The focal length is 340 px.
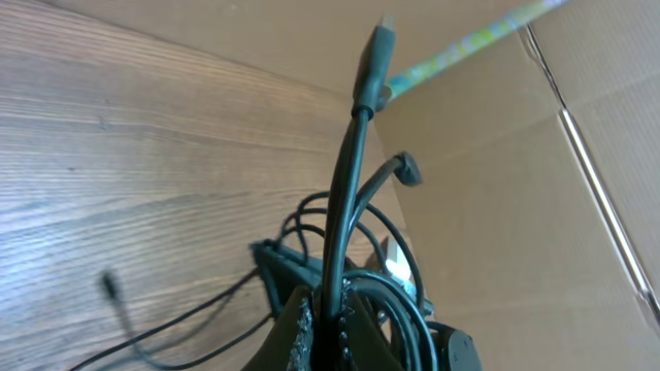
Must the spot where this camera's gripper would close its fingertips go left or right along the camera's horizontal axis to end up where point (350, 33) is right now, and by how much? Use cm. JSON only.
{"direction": "right", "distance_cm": 3.8}

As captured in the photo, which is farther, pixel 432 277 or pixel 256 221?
pixel 432 277

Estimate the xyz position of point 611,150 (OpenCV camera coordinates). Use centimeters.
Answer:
(55.7, -7.0, 66.0)

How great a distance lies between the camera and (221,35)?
55.5 cm

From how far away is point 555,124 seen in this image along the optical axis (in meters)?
0.715

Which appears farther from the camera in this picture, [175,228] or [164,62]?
[164,62]

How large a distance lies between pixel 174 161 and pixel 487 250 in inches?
27.90

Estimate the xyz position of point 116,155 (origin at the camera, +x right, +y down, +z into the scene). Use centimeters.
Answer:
(-26.9, -3.9, 41.6)

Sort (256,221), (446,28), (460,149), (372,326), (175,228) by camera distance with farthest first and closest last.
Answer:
(460,149)
(446,28)
(256,221)
(175,228)
(372,326)

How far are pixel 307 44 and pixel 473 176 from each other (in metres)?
0.499

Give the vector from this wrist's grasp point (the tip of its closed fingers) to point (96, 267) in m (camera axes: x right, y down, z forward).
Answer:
(-0.256, 0.055, 0.268)

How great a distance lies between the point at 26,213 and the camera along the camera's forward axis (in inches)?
13.14

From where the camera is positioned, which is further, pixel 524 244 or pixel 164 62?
pixel 524 244

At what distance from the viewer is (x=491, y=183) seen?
0.796m

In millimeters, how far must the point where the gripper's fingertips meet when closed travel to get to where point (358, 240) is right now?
652

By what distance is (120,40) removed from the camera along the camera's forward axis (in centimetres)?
46.8

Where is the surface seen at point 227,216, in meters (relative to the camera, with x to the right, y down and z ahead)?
(-0.158, 0.047, 0.510)

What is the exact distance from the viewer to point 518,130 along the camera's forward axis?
759mm

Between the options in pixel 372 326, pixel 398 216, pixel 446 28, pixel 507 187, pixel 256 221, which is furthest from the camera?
pixel 398 216

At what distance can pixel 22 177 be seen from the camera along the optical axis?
341 millimetres

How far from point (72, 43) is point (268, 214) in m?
0.352

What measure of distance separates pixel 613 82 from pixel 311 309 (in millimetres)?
833

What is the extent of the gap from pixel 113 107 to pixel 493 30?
2.612 feet

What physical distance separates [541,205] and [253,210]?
0.620 metres

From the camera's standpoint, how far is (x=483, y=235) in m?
0.810

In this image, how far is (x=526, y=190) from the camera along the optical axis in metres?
0.751

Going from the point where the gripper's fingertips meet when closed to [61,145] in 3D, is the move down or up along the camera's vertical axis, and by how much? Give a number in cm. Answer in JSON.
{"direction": "up", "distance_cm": 7.9}
